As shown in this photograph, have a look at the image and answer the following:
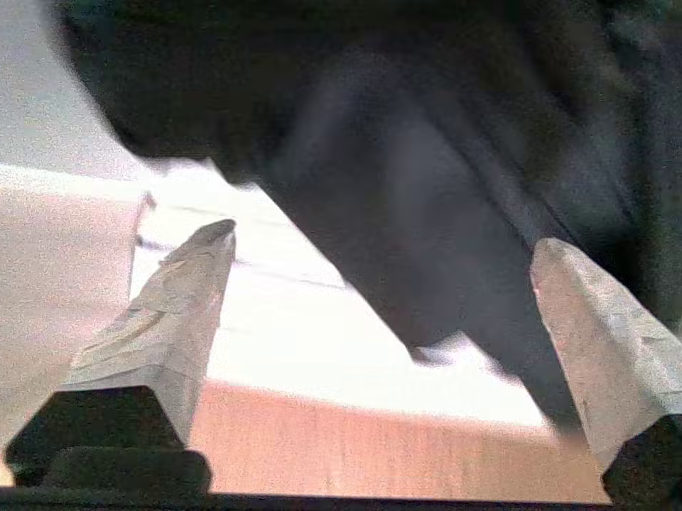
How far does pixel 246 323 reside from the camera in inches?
10.55

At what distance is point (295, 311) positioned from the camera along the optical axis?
0.871 feet

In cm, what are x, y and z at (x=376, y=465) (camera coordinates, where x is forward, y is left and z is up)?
(33.8, -2.7, -15.7)

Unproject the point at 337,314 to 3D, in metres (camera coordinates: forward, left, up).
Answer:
(0.268, 0.002, -0.034)

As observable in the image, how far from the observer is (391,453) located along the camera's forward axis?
1.108ft

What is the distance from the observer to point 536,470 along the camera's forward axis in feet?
1.11

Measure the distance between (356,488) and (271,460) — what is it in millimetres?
67

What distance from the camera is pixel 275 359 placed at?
0.28m

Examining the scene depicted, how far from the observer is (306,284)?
26.1 centimetres

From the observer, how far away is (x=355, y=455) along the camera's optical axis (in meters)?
0.34

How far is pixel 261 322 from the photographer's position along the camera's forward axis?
0.877 feet

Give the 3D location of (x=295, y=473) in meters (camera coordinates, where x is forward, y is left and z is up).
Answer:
(0.338, 0.034, -0.163)

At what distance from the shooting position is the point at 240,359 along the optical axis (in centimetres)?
27.4
